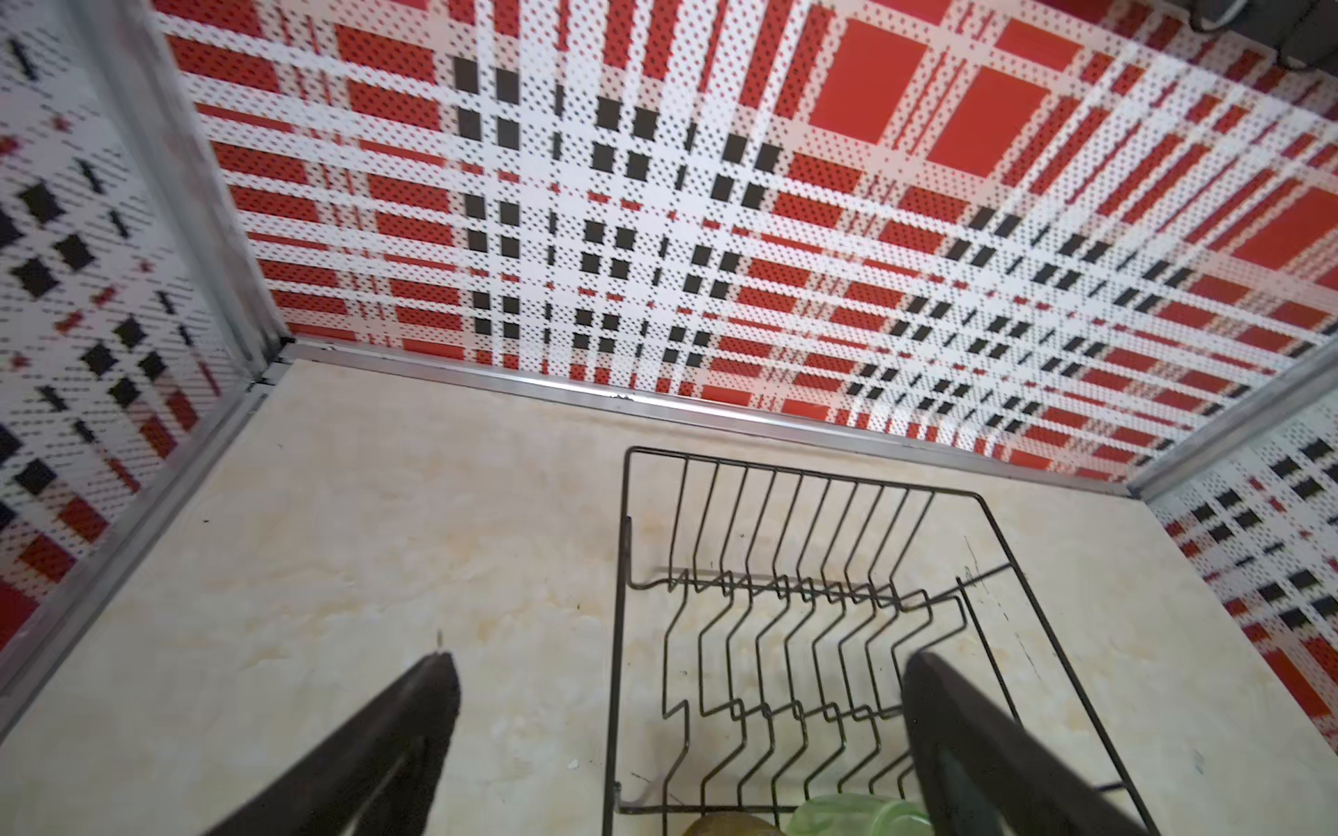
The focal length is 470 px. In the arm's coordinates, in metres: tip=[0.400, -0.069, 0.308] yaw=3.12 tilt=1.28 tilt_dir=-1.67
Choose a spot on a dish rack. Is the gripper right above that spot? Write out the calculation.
Dish rack: pixel (736, 692)
Spot straight below the gripper: below the picture
Offset right in the picture: about 0.125 m
Offset up in the picture: about 0.095 m
Picture right, in the arm's axes = (cos(yaw), sin(yaw)) = (cos(3.12), sin(3.12)) = (-1.000, 0.022)
Picture up, in the arm's axes = (-sin(yaw), cos(yaw)) = (-0.022, -1.000)
Move = offset right * picture right + offset up * picture up = 0.125 * (-1.000, 0.022) + 0.095 * (-0.022, -1.000) = (-0.127, -0.092) m
Target = tip + move = (0.400, -0.069) + (-0.127, -0.092) = (0.273, -0.161) m
Distance to move = sqrt((-0.127)^2 + (-0.092)^2) = 0.157 m
Lined up (within 0.02 m)? 0.157 >= 0.02, so no
